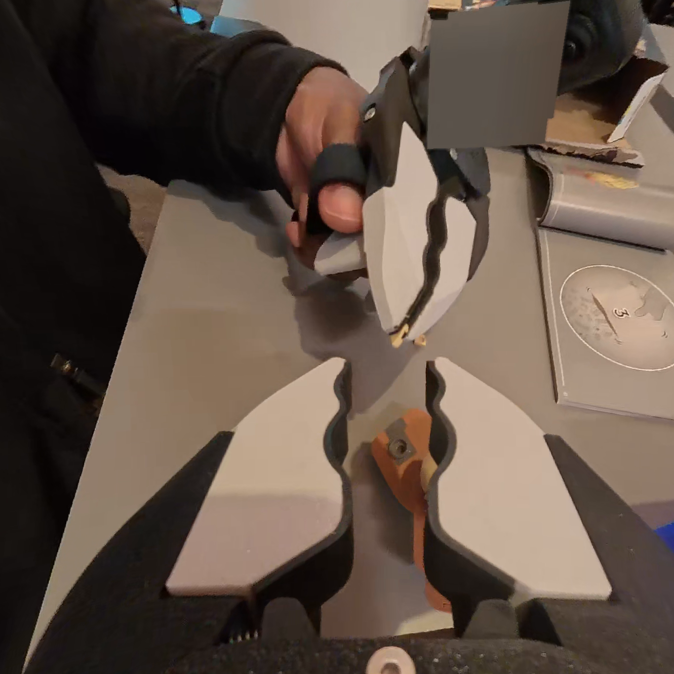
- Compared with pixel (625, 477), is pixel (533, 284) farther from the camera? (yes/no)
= yes
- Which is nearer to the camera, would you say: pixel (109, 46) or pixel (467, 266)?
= pixel (467, 266)
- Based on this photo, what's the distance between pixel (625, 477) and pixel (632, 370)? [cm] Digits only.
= 8.8
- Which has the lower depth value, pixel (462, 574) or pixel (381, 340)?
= pixel (462, 574)
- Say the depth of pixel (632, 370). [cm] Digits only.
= 27.5
